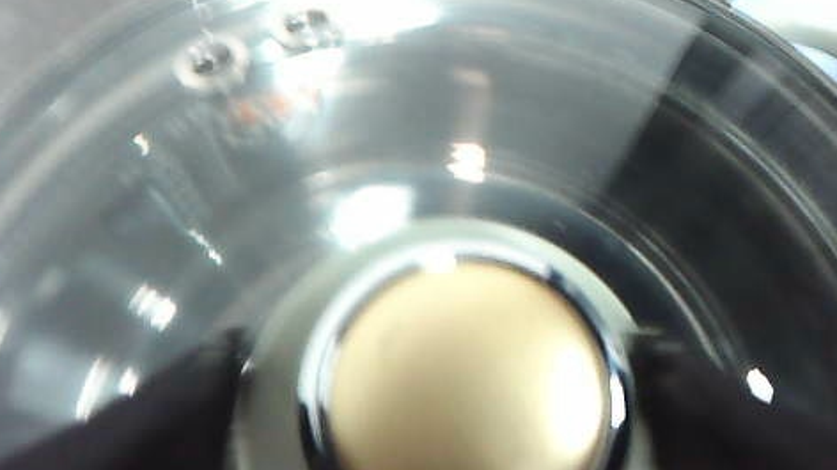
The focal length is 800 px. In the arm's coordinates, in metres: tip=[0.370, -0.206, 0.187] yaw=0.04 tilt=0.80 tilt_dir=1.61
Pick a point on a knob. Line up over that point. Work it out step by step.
Knob: pixel (470, 407)
Where the gripper would land: (438, 352)
Error right in the picture ≈ 0.005 m
Error up in the picture ≈ -0.012 m
Picture right, in the arm's axes = (cos(yaw), sin(yaw)) = (cos(0.04), sin(0.04)) = (0.999, 0.040)
Picture up, in the arm's axes = (-sin(yaw), cos(yaw)) = (-0.040, 0.999)
Move = error right * picture right + error up * picture up = 0.005 * (0.999, 0.040) + (-0.012) * (-0.040, 0.999) = (0.005, -0.012) m
New position = tip + move = (0.370, -0.206) + (0.005, -0.012) = (0.375, -0.218) m
Distance to move = sqrt(0.005^2 + (-0.012)^2) = 0.013 m
Lined up before moving (within 0.02 m)? 0.013 < 0.02, so yes
